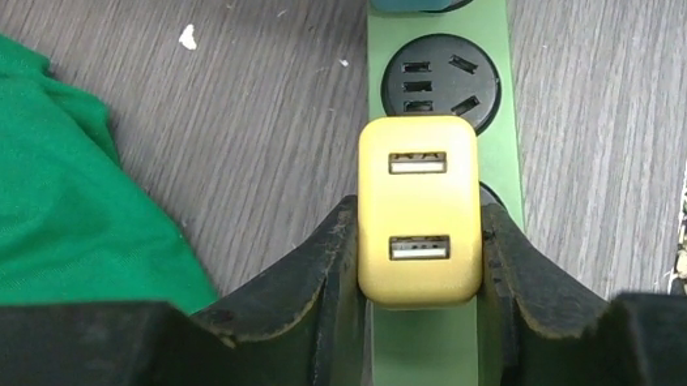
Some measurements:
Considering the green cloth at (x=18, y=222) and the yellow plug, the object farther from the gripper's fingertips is the green cloth.
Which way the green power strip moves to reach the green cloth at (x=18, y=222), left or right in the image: left.
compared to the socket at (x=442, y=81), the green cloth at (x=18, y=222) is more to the left in this shot.
